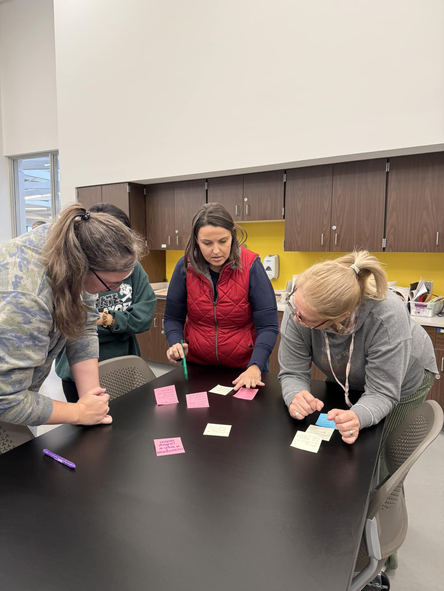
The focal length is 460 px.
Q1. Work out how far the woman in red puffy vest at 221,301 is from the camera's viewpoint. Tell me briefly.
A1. About 1.66 m from the camera.

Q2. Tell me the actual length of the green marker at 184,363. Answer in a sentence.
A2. My estimate is 0.14 m.

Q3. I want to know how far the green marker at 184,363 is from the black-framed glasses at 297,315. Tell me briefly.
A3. Roughly 0.50 m.

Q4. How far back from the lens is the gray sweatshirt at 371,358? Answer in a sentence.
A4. I'd estimate 1.30 m.

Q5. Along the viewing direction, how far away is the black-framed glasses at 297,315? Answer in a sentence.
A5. That's 1.30 m.

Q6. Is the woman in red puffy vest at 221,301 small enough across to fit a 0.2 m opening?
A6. nope

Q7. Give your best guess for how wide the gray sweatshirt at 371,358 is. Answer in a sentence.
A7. I'd say 0.44 m.

